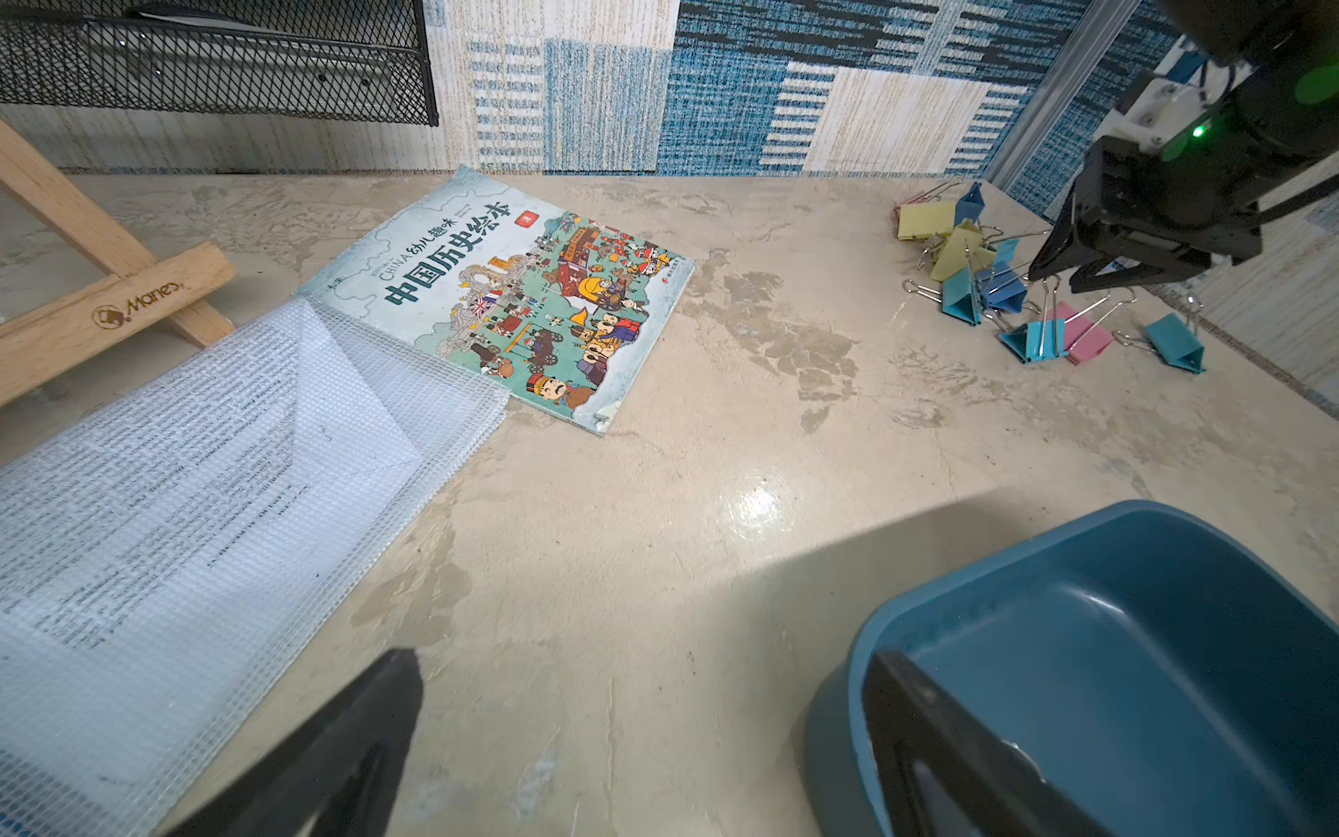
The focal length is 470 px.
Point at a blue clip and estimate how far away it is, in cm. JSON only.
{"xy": [959, 303], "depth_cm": 42.8}
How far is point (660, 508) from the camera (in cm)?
25.3
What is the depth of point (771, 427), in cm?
30.3
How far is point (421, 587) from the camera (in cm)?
20.9
